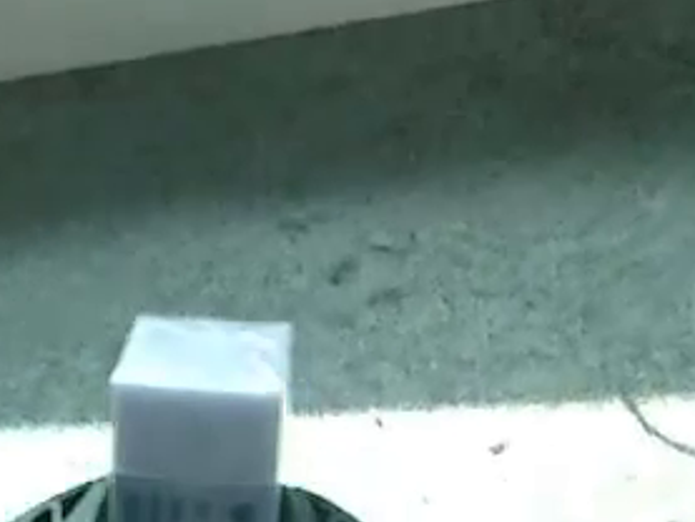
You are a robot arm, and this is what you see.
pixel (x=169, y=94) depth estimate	515 millimeters
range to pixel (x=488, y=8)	491 millimeters
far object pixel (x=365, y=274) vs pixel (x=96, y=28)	pixel (x=96, y=28)
